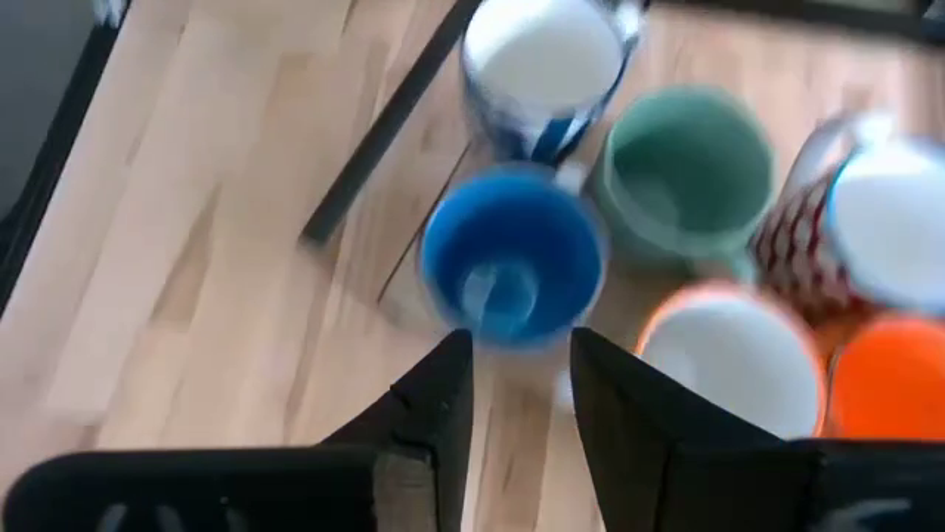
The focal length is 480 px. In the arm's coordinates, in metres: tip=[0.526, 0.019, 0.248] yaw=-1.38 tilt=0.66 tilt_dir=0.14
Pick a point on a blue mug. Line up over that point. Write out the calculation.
Blue mug: at (508, 274)
Where the gripper would land: (484, 395)
Gap right in the picture ≈ 0.014 m
Gap up in the picture ≈ 0.077 m
Picture right, in the arm's axes = (cos(yaw), sin(yaw)) = (cos(-1.38), sin(-1.38)) = (0.190, -0.982)
Picture up, in the arm's axes = (-sin(yaw), cos(yaw)) = (0.982, 0.190)
Move = gap right · picture right + gap up · picture up = 0.014 · (0.190, -0.982) + 0.077 · (0.982, 0.190) = (0.078, 0.001) m
Target = tip + move = (0.526, 0.019) + (0.078, 0.001) = (0.604, 0.020) m
Distance to move = √(0.078² + 0.001²) = 0.078 m
Lined up to begin with (within 0.02 m)? 0.078 ≥ 0.02, so no
